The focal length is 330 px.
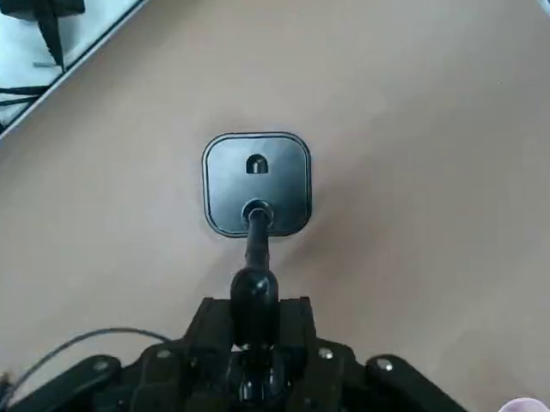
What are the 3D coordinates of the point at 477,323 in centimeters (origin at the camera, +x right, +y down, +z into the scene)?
(25.9, 14.8, 42.8)

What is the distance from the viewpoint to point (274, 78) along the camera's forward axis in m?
0.391

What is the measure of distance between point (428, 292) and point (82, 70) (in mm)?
499

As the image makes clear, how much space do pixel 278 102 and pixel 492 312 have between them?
1.256 feet

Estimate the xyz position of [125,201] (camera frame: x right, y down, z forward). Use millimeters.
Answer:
(-183, -10, 397)

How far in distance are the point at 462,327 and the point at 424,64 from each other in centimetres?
33.5

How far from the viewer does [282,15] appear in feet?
1.262

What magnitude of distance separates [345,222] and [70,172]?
335 millimetres

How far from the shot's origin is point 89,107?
386 mm

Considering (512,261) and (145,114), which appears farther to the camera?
(512,261)

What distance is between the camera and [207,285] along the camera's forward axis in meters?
0.410

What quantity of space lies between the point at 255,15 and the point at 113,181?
0.842ft

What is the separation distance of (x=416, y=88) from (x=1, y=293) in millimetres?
561

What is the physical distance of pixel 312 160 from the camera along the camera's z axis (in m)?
0.401

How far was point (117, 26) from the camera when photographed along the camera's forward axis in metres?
0.381

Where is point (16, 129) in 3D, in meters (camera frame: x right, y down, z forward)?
(-0.305, -0.094, 0.385)

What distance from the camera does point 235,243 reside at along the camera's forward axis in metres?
0.407

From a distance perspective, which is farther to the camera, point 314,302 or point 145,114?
point 314,302

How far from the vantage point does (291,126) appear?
397 millimetres

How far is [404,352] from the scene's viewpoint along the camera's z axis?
0.428m
